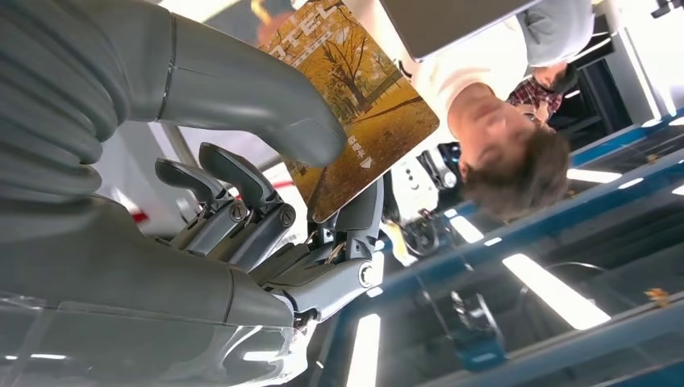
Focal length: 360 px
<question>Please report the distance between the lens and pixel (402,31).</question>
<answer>Around 26.2 cm</answer>
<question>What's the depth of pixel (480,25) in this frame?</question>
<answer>Around 25.0 cm</answer>
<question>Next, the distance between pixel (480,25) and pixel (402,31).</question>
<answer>Around 5.4 cm</answer>
